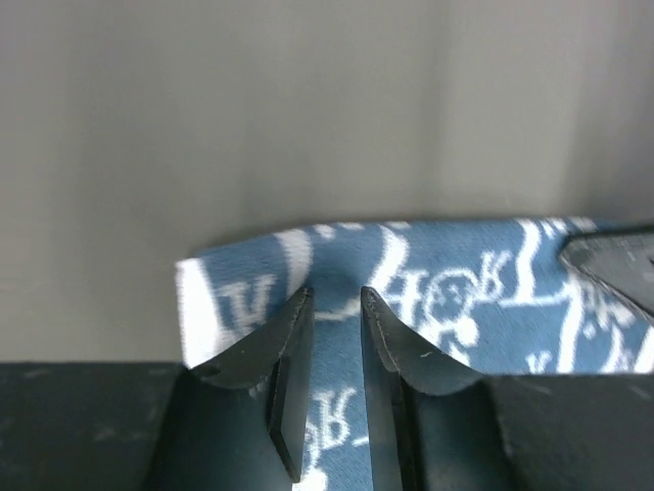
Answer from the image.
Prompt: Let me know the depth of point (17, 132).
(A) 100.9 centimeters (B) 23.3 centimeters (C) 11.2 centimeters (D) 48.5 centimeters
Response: C

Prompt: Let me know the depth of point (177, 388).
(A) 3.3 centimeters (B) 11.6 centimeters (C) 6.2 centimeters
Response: A

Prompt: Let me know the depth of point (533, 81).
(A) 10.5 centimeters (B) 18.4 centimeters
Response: B

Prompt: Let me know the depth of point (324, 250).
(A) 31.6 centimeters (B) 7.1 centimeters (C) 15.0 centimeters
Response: C

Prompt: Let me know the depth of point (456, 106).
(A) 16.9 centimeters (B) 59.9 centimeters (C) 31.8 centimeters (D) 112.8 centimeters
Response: A

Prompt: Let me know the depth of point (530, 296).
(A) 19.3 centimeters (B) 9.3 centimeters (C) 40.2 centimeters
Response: A

